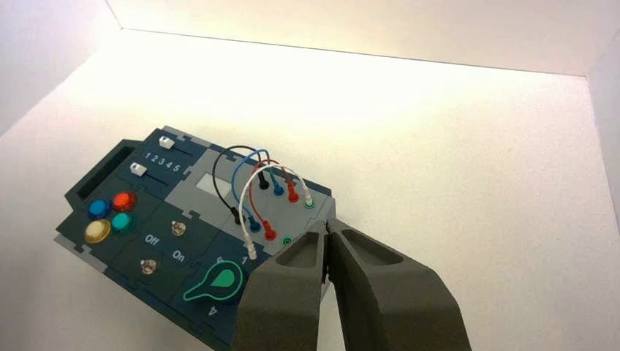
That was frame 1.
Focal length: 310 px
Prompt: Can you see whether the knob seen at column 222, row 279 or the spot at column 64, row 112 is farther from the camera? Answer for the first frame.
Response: the spot at column 64, row 112

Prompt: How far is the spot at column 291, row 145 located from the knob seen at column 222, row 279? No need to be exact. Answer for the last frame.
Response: around 0.29 m

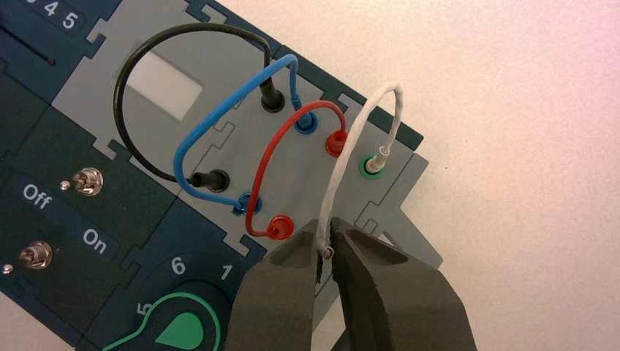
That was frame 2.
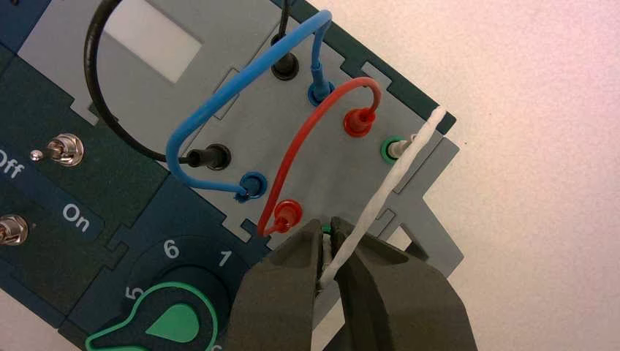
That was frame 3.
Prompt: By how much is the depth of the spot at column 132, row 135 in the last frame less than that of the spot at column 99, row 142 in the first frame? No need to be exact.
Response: 0.47 m

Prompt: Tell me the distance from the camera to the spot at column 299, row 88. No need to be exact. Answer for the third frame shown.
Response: around 0.15 m

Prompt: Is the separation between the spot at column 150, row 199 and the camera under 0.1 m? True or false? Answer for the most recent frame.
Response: false

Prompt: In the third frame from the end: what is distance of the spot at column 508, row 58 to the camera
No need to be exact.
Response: around 0.59 m

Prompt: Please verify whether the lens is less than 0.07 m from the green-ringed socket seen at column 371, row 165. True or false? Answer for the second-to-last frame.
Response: false

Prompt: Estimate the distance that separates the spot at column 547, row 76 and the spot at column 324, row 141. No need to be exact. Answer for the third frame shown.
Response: around 0.20 m

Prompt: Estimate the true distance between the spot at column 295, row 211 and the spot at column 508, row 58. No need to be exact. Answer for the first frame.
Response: around 0.53 m

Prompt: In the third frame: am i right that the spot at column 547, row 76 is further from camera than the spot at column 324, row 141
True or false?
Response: true

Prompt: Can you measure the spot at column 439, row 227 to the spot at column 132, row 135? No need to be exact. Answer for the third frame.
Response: around 0.16 m

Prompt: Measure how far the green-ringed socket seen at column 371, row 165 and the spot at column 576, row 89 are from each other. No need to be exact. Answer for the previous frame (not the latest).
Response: around 0.22 m

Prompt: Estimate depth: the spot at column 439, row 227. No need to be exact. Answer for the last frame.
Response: around 0.16 m

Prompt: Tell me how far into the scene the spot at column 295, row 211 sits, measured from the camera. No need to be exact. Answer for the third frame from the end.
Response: around 0.39 m

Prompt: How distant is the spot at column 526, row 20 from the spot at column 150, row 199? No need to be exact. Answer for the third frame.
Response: around 0.28 m

